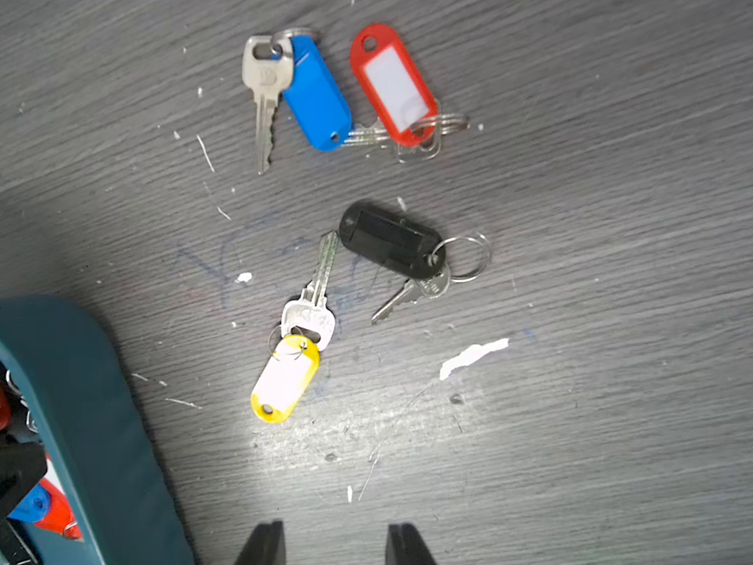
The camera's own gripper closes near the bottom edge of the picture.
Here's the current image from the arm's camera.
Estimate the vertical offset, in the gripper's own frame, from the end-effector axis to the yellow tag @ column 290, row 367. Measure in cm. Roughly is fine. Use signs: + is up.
-4
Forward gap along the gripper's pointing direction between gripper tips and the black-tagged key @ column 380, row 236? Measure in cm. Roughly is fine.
12
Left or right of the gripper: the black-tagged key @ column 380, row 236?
right
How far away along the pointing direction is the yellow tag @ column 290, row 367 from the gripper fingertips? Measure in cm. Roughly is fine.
11
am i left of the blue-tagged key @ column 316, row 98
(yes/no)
No.
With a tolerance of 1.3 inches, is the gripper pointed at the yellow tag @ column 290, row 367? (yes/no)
No.
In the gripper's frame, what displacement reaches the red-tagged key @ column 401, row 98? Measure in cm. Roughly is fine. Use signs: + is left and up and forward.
-2, 8, 13
